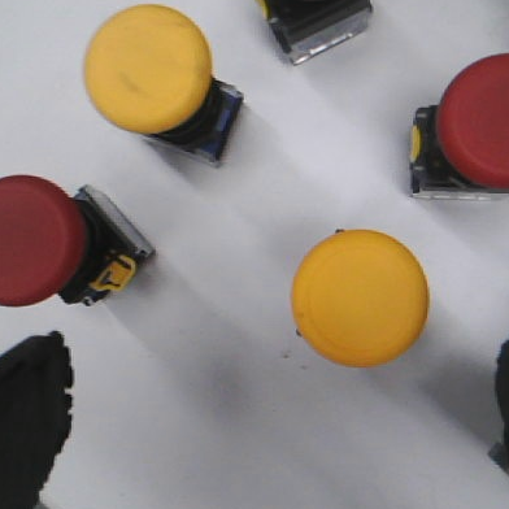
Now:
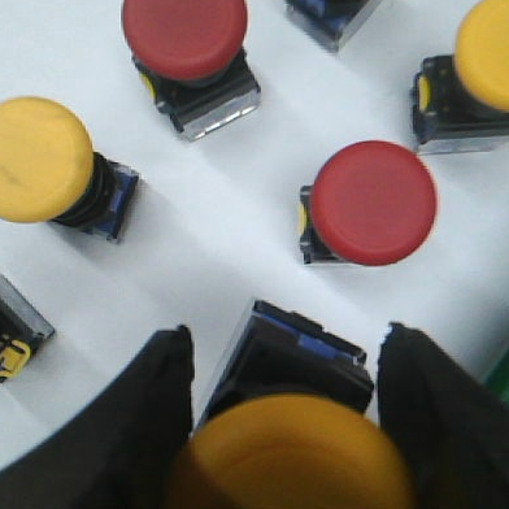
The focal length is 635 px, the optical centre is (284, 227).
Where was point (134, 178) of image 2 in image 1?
[238, 99]
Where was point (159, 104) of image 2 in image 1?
[271, 20]
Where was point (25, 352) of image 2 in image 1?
[131, 267]
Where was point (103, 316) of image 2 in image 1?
[202, 239]
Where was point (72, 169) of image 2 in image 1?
[191, 78]
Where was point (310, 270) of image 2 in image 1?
[415, 201]
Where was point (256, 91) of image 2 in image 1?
[368, 11]
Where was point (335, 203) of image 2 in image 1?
[466, 119]
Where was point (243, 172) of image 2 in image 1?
[348, 97]
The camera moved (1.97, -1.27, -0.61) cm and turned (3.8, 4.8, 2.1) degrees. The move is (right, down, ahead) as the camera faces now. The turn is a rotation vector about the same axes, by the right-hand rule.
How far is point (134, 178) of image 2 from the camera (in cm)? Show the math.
Match in image 1: (238, 99)
Lens distortion: small
Corrected for the turn = (238, 99) rotated by (-3.8, -4.8, -2.1) degrees = (181, 144)
Disparity in x = 181 - 134 = 47 px
Pixels from centre = 181 - 284 = -103 px
Depth = (focal length × move right - pixels from centre × move ahead) / disparity = (635 × 1.97 - (-103) × (-0.61)) / 47 = (1250.95 - 62.83) / 47 = 1188.12 / 47 = 25.3 cm
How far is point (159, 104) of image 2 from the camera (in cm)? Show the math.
Match in image 1: (271, 20)
Lens distortion: small
Corrected for the turn = (271, 20) rotated by (-3.8, -4.8, -2.1) degrees = (212, 66)
Disparity in x = 212 - 159 = 53 px
Pixels from centre = 212 - 284 = -72 px
Depth = (focal length × move right - pixels from centre × move ahead) / disparity = (635 × 1.97 - (-72) × (-0.61)) / 53 = (1250.95 - 43.92) / 53 = 1207.03 / 53 = 22.8 cm
